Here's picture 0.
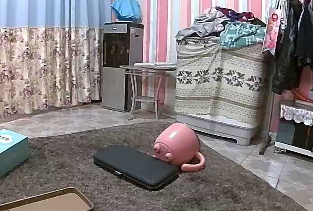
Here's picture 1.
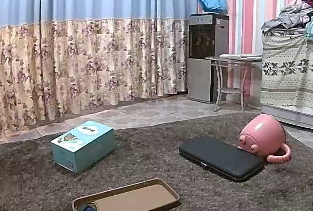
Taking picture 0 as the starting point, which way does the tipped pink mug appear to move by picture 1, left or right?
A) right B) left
A
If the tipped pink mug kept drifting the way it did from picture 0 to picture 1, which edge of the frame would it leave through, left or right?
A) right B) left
A
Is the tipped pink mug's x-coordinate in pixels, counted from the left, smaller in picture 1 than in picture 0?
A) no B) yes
A
